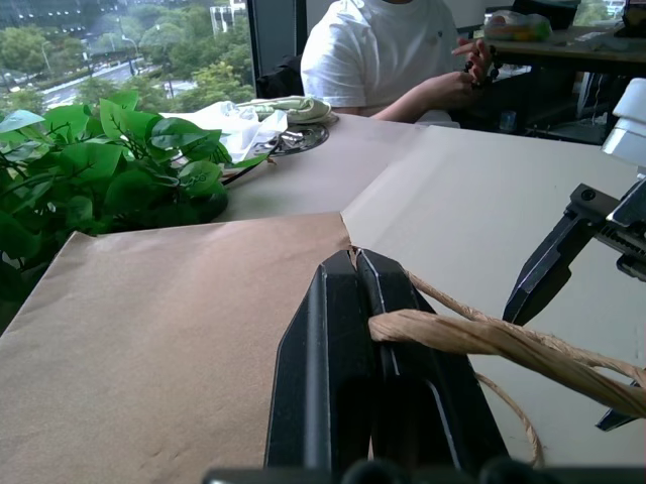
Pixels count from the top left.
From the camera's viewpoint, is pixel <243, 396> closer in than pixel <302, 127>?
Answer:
Yes.
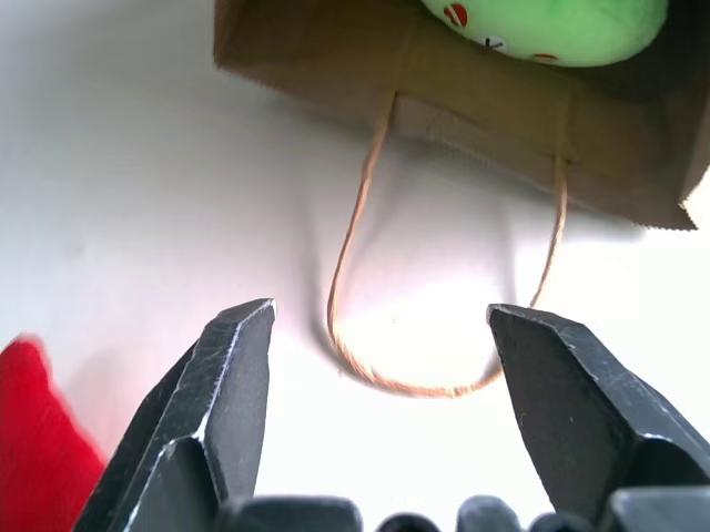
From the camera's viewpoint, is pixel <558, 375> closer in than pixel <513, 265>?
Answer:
Yes.
